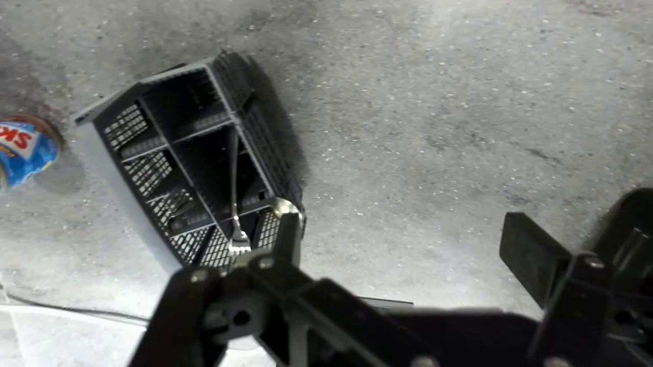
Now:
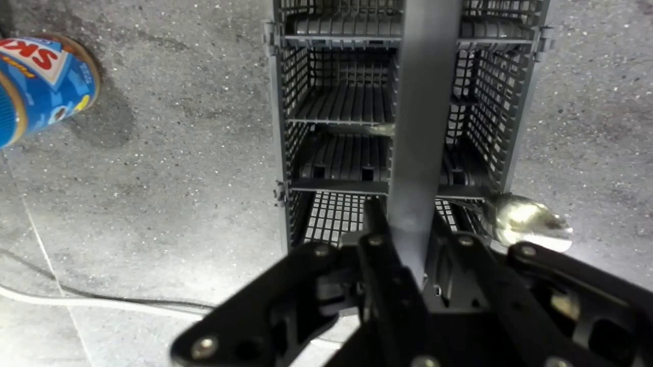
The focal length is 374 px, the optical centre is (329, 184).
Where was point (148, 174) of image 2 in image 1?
[93, 214]
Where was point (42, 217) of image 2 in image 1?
[0, 240]
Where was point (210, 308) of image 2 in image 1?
[136, 318]
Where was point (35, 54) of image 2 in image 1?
[16, 137]
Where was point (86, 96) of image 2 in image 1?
[50, 161]
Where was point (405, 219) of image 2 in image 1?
moved
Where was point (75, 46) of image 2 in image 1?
[44, 125]
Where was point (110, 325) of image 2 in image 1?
[47, 329]
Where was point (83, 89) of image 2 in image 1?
[48, 157]
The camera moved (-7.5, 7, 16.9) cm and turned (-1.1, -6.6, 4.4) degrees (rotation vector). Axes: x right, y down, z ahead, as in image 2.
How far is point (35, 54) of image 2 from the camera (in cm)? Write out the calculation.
Match in image 1: (16, 137)
Lens distortion: small
Corrected for the turn = (16, 137) rotated by (1.1, 6.6, -4.4) degrees = (80, 155)
Shift in y = 155 - 54 = 101 px
Pixels from centre = 155 - 184 = -29 px
Depth = (focal length * move down - pixels from centre * move ahead) / shift = (374 * 7 - (-29) * 16.9) / 101 = (2618 - (-490.1)) / 101 = 3108.1 / 101 = 30.8 cm
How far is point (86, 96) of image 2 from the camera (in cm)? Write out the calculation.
Match in image 1: (50, 161)
Lens distortion: small
Corrected for the turn = (50, 161) rotated by (1.1, 6.6, -4.4) degrees = (111, 174)
Shift in y = 174 - 96 = 78 px
Pixels from centre = 174 - 184 = -10 px
Depth = (focal length * move down - pixels from centre * move ahead) / shift = (374 * 7 - (-10) * 16.9) / 78 = (2618 - (-169)) / 78 = 2787 / 78 = 35.7 cm
